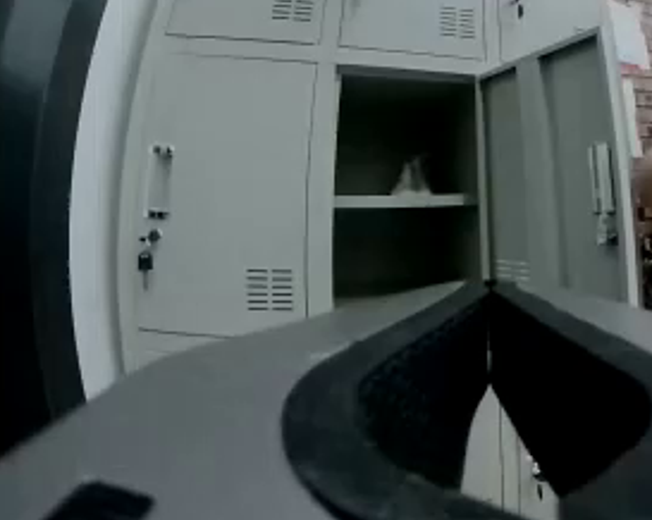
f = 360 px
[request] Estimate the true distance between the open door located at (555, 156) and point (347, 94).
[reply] 40.9 cm
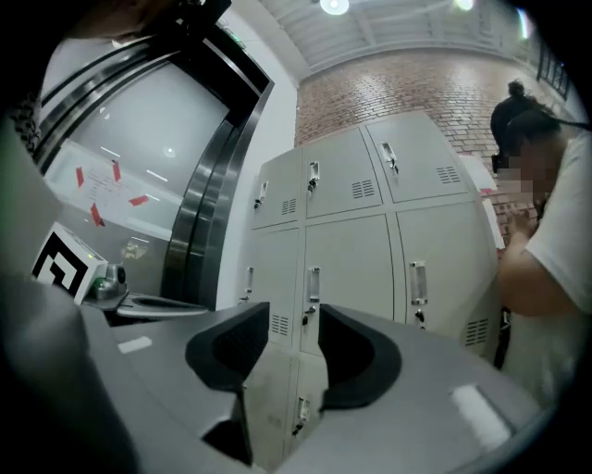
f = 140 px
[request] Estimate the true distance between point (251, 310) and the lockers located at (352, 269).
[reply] 34.2 cm
